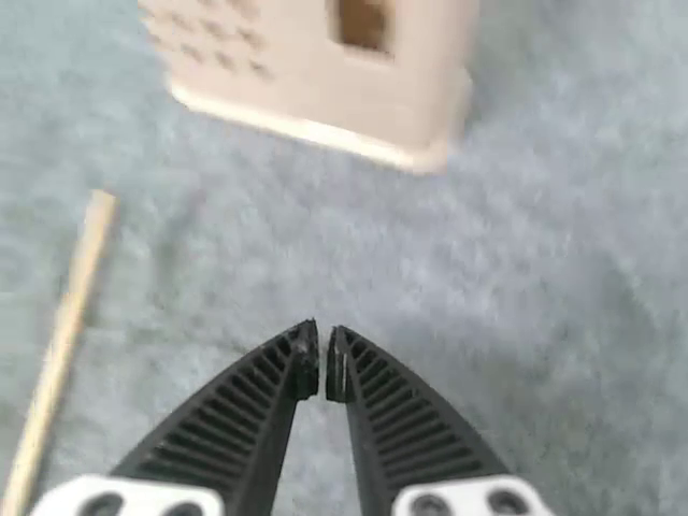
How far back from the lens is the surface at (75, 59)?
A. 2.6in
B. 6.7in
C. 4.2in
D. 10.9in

D.

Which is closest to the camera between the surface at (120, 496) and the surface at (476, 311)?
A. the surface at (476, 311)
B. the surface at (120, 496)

B.

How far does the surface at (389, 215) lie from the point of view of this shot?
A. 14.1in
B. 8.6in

B.

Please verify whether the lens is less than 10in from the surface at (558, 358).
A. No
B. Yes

B.

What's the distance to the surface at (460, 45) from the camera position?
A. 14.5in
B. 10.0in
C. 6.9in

C.

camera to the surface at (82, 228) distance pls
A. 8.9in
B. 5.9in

A.

